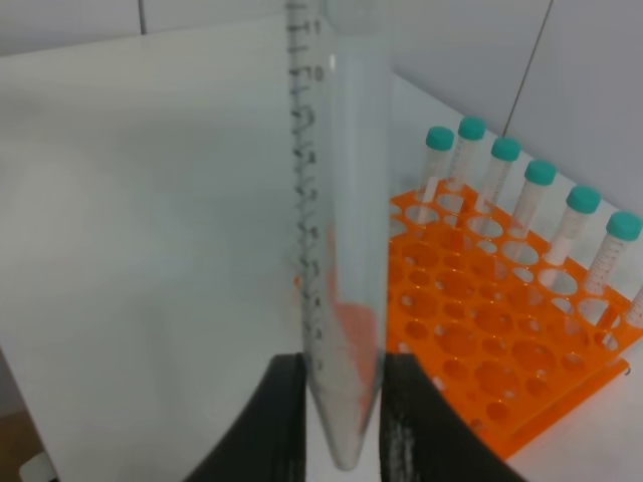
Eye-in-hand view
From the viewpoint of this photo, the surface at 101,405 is 38.1 centimeters away.
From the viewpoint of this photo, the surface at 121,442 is 36.4 centimeters away.
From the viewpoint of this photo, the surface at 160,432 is 37.3 centimeters away.
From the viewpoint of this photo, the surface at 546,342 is 39.2 centimeters away.
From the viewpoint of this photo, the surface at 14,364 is 39.5 centimeters away.
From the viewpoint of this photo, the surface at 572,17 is 61.9 centimeters away.
